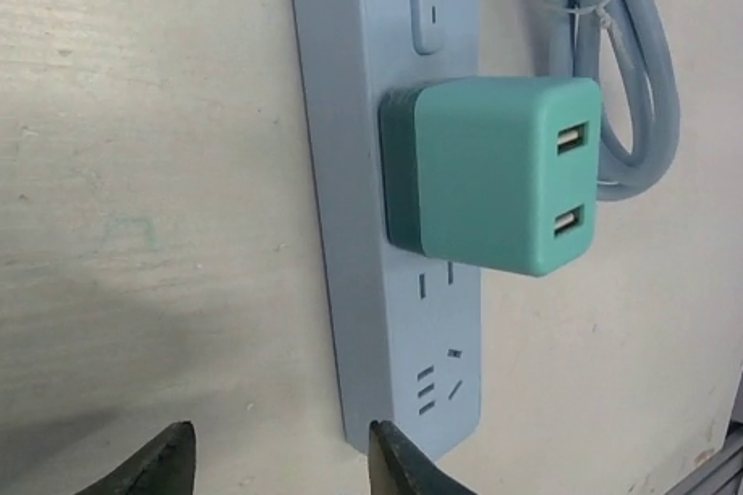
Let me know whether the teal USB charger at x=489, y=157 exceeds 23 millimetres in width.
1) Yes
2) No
1

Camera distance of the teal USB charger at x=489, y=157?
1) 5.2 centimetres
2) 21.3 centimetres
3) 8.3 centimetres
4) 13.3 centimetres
4

